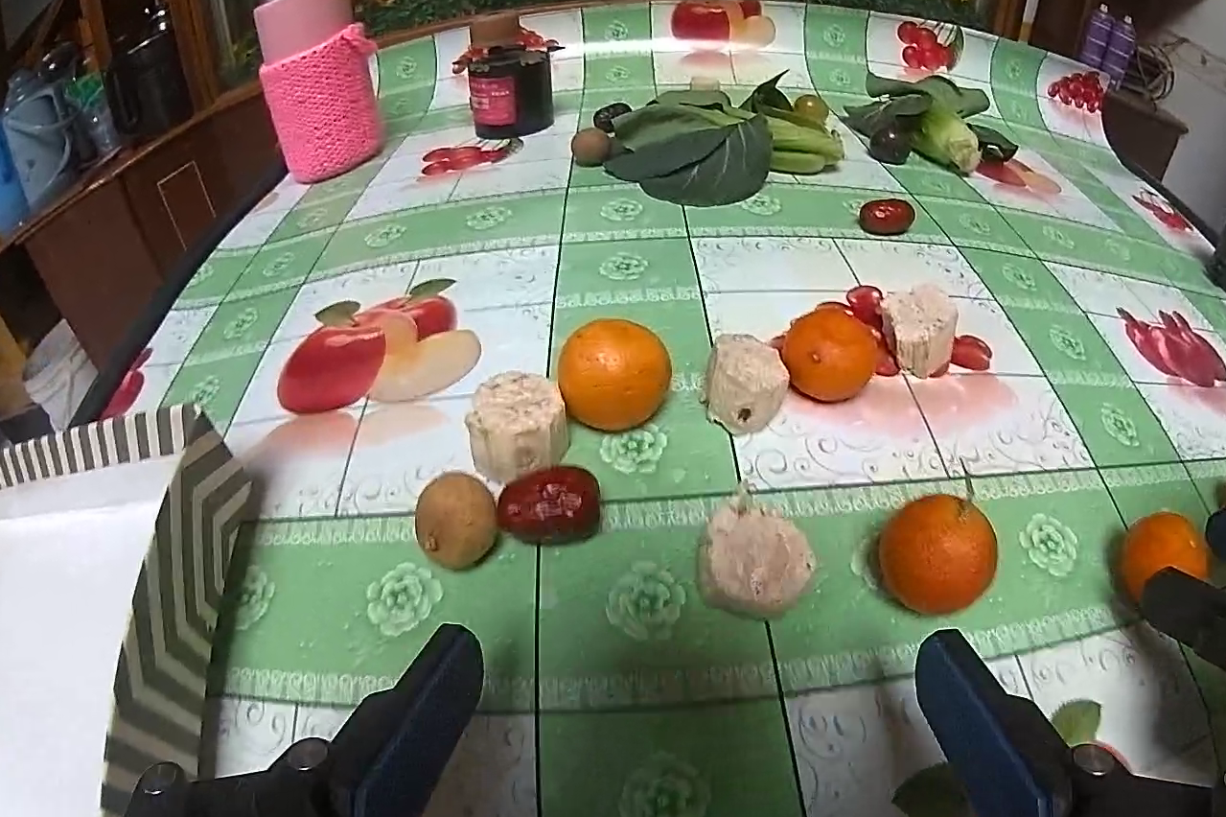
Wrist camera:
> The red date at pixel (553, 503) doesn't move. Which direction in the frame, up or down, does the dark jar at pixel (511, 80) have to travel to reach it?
Down.
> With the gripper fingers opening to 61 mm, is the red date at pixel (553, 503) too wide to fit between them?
No.
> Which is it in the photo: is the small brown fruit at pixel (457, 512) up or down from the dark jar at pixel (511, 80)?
Down.
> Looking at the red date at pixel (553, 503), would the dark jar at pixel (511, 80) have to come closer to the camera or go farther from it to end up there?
Closer.
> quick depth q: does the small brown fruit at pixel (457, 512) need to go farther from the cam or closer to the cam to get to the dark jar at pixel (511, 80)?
Farther.
